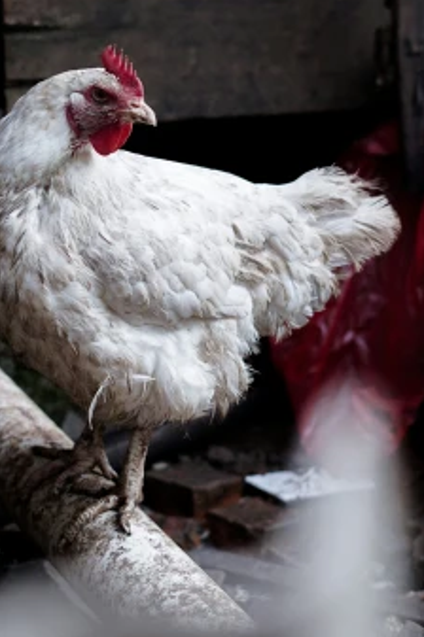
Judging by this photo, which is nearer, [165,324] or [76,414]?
[165,324]

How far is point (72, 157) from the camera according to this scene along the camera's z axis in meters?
2.03

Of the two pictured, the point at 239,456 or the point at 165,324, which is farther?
the point at 239,456

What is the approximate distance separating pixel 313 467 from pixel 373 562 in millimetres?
419

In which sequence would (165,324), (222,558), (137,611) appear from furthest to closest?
(222,558), (165,324), (137,611)

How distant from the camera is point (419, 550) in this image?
3.02m

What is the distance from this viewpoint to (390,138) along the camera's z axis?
130 inches

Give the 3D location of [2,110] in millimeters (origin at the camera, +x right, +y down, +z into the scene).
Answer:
(-591, -589, 3380)

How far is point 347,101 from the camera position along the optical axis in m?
3.50

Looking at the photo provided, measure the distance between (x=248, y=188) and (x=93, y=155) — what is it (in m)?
0.40

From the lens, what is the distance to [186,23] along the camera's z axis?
11.1 feet

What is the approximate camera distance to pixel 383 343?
3217 millimetres

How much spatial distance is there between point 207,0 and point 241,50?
168 millimetres

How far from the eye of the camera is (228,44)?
3.42 metres

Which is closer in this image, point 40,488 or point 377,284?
point 40,488

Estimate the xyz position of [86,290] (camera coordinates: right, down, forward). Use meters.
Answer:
(-0.21, -0.05, 2.00)

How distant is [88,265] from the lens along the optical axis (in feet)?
6.58

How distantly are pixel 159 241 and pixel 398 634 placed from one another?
0.99 meters

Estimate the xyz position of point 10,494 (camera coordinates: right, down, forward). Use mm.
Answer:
(-390, 340, 2339)

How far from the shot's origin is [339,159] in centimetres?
341

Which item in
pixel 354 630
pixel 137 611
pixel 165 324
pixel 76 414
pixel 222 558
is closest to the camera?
pixel 354 630

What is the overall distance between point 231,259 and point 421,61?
4.06ft

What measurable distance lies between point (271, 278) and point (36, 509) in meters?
0.61
